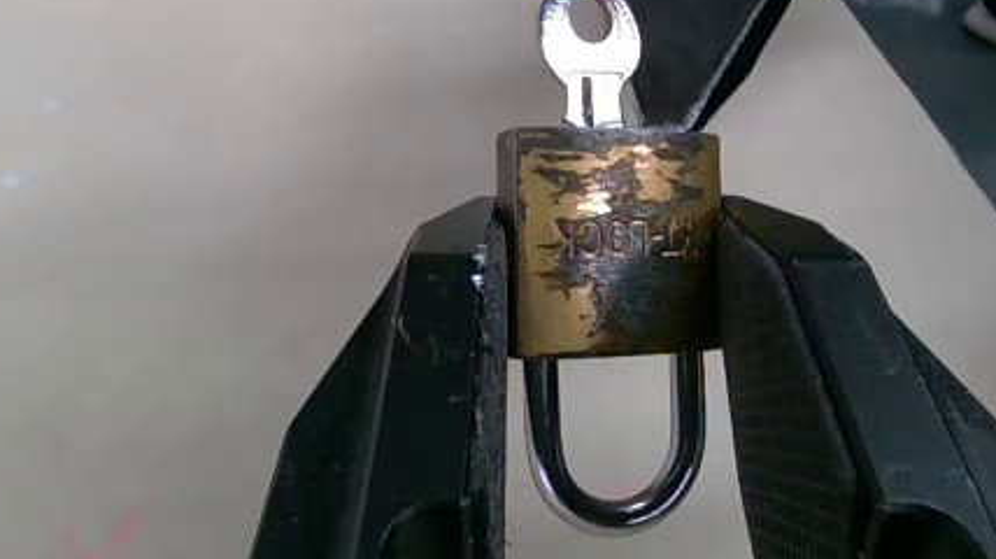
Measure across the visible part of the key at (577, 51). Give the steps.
True size ≈ 1.1 cm
Opposite edges: (543, 51), (638, 51)
Size in pixels = 638 − 543 = 95 px
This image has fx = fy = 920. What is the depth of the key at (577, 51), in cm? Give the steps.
Distance from the camera = focal length × true size / size in pixels = 920 × 1.1 / 95 = 10.7 cm
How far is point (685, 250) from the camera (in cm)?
9.7
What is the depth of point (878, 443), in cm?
6.2
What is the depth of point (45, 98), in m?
0.286
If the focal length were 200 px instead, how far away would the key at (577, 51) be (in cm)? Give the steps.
Distance from the camera = focal length × true size / size in pixels = 200 × 1.1 / 95 = 2.3 cm
